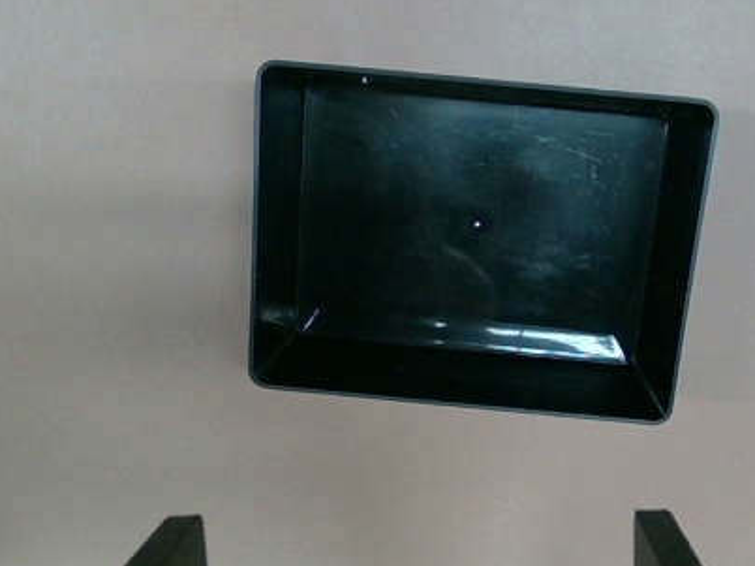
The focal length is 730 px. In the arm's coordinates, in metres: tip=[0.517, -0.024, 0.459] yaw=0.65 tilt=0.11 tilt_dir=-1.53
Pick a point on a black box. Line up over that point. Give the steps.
Black box: pixel (690, 252)
Spot straight below the gripper: (483, 217)
Error right in the image ≈ 0.155 m
Error up in the image ≈ -0.014 m
Image right, in the arm's axes = (cos(yaw), sin(yaw)) = (cos(0.65), sin(0.65)) = (0.796, 0.605)
Image up, in the arm's axes = (-sin(yaw), cos(yaw)) = (-0.605, 0.796)
Move = error right × image right + error up × image up = 0.155 × (0.796, 0.605) + (-0.014) × (-0.605, 0.796) = (0.132, 0.083) m
Goal = tip + move = (0.517, -0.024) + (0.132, 0.083) = (0.649, 0.059) m
Distance to move = √(0.132² + 0.083²) = 0.156 m
Lined up before the move (within 0.02 m)? 0.156 ≥ 0.02, so no
